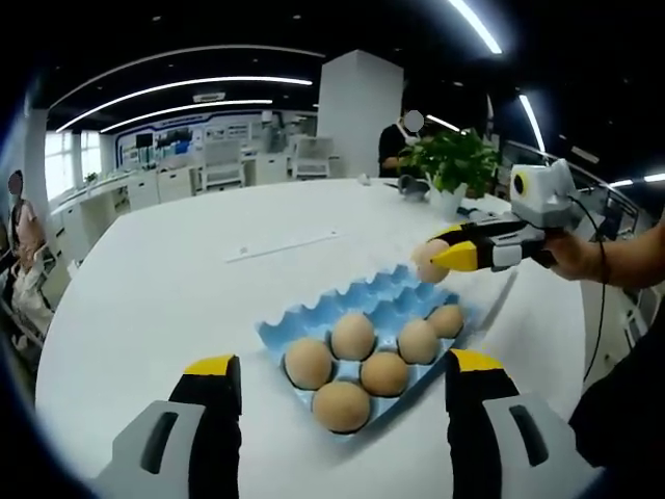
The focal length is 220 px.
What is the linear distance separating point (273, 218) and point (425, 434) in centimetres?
55.7

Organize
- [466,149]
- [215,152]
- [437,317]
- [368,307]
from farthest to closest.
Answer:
[215,152]
[466,149]
[368,307]
[437,317]

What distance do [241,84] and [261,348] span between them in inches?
255.58

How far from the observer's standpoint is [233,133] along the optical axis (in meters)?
5.46

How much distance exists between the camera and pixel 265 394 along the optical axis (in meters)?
0.17

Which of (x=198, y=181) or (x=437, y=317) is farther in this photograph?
(x=198, y=181)

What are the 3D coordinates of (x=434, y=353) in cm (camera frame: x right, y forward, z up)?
(9.2, 18.4, -9.7)

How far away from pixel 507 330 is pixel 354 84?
3.42 meters

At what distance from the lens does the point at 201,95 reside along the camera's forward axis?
3.89 metres

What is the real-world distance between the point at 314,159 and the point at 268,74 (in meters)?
3.20

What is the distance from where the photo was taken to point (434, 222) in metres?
0.64

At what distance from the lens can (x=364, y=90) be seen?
258.0cm

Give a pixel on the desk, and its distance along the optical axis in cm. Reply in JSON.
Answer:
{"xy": [166, 291], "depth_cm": 27.0}

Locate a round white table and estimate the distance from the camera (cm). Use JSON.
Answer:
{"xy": [187, 281], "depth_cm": 30.2}

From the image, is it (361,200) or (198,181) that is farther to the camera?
(198,181)

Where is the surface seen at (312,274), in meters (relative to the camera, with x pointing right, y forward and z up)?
(-0.044, 0.352, -0.035)

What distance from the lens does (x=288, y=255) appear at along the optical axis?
0.40 m

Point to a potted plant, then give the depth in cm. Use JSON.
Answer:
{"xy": [454, 166], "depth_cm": 61.1}

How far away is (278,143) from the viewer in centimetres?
295.4

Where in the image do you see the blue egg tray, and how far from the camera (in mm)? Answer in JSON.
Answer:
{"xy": [387, 311], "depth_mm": 247}

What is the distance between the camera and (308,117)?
5860 mm
